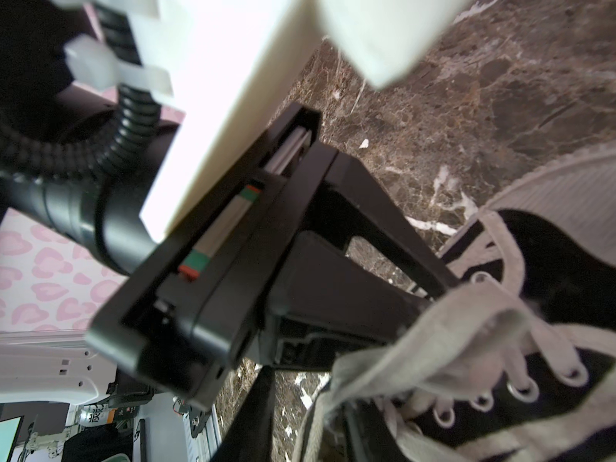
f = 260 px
Prompt: Left/right offset of the shoe with respect to the end effector? Reply in plain English.
Response: I'd say 8.2 cm to the right.

Prompt: For alignment with the shoe, how much vertical motion in the tool frame does the gripper need? Reply in plain English.
Response: Moving 0.4 cm up aligns it.

